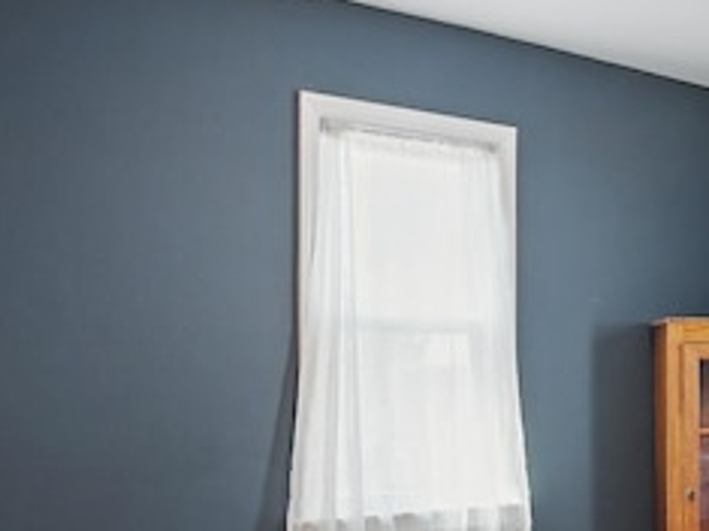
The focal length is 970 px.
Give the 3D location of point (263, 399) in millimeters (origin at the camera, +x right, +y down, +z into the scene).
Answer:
(-288, 467, 3446)

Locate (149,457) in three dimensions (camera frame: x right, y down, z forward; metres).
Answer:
(-0.63, 0.62, 3.28)

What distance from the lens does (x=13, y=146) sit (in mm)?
3252

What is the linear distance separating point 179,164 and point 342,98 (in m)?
0.62

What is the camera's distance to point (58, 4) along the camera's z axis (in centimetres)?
334

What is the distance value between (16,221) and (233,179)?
0.66m

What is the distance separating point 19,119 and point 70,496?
1.14 metres

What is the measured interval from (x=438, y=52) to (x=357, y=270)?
3.00 ft

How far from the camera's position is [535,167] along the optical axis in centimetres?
396

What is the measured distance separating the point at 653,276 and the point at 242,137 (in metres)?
1.86

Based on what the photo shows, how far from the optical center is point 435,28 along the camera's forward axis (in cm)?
383

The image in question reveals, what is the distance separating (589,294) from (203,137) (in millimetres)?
1646

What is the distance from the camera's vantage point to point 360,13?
3719 mm

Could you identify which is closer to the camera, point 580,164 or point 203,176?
point 203,176

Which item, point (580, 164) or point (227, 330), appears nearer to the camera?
point (227, 330)

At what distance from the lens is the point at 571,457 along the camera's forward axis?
3896mm

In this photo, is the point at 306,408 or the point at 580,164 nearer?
the point at 306,408

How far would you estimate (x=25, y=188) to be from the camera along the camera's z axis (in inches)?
128

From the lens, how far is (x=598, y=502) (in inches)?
154

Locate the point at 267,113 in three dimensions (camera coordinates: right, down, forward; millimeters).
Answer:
(-265, -508, 3547)

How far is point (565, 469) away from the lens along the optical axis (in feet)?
12.7
